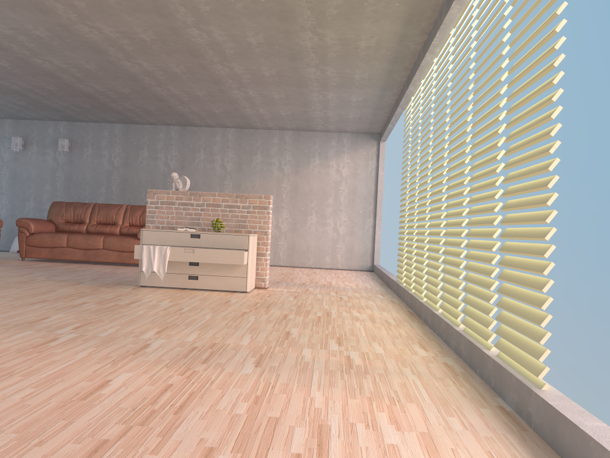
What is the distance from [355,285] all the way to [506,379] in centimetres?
466

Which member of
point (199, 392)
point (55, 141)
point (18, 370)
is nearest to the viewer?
point (199, 392)

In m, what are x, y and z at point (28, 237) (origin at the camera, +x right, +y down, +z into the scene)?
(-4.20, 0.13, 8.01)

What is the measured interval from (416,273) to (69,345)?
3114mm

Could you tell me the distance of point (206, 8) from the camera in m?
4.35

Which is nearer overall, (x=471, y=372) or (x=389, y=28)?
(x=471, y=372)

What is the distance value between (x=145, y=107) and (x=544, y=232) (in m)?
7.37

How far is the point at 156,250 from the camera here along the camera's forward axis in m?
5.29

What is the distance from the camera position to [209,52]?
5460 mm

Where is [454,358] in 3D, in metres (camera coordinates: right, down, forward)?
(0.85, 0.73, 3.01)

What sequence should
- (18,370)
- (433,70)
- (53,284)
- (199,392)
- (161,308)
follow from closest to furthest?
(199,392), (18,370), (161,308), (433,70), (53,284)

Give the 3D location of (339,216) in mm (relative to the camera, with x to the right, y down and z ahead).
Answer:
(618, -231, 9524)

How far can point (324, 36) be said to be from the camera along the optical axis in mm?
4861

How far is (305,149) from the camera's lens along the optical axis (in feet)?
31.4

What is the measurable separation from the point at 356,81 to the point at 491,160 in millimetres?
3855

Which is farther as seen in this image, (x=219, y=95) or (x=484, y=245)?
(x=219, y=95)

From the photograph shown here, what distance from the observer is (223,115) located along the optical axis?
8.54m

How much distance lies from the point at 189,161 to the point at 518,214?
8.04 m

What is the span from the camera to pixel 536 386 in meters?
2.00

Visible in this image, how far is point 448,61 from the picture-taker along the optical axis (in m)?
3.90

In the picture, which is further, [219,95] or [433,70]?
[219,95]

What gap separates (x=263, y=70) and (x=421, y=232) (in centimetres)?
268

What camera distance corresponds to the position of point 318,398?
216 centimetres
